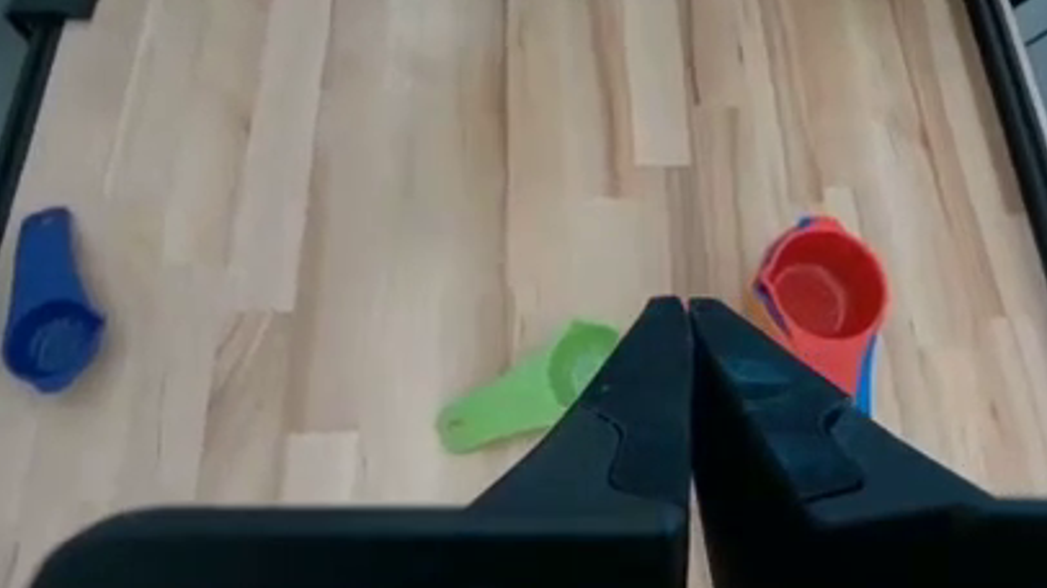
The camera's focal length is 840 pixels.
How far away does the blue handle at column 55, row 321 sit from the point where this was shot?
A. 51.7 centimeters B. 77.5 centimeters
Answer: A. 51.7 centimeters
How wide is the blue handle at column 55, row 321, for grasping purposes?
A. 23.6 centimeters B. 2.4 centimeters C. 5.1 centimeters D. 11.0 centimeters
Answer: C. 5.1 centimeters
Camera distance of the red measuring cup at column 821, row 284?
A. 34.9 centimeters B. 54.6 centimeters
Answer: B. 54.6 centimeters
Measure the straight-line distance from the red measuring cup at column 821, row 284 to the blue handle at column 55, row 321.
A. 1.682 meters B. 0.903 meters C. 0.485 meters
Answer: C. 0.485 meters
